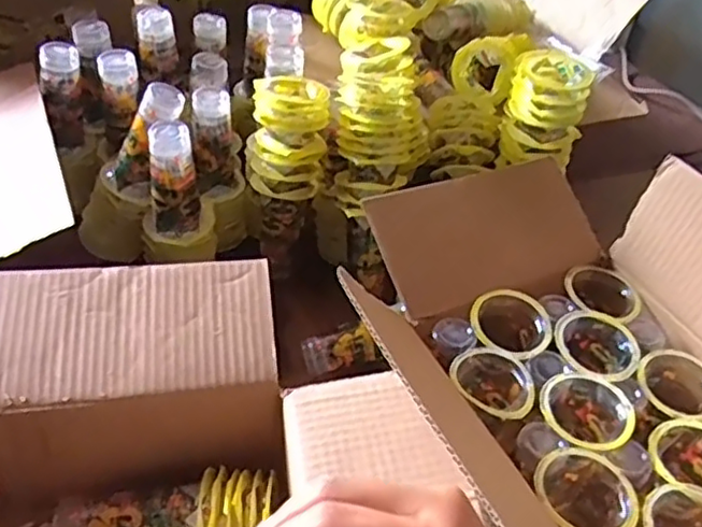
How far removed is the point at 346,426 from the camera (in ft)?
1.687

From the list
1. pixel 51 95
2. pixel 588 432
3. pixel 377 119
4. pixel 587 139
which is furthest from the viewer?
pixel 587 139

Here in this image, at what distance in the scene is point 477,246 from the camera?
25.85 inches

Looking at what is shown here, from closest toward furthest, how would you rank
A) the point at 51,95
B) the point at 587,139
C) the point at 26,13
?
1. the point at 51,95
2. the point at 26,13
3. the point at 587,139

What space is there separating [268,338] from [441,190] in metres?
0.220

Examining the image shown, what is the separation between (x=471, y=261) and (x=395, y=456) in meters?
0.226

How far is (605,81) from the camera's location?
93.6 cm

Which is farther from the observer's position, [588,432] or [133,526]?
[588,432]

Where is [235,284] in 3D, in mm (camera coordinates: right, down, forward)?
(-98, 18, 583)

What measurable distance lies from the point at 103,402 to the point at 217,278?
13.5 cm

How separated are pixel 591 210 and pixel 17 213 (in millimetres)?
823

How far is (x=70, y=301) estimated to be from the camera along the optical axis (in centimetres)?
55.7

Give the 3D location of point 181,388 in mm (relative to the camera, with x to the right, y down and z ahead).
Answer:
(-131, 97, 530)

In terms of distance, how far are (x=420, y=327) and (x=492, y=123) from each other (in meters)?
0.294

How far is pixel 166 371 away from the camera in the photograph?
0.533 meters

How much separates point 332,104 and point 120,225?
0.886 feet

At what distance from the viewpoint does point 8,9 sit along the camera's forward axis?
90.6cm

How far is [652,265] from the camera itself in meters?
0.637

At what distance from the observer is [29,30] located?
0.932m

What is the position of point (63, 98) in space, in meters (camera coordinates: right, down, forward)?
(-0.325, -0.187, 0.778)

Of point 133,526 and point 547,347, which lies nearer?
point 133,526

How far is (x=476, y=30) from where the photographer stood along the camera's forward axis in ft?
3.047
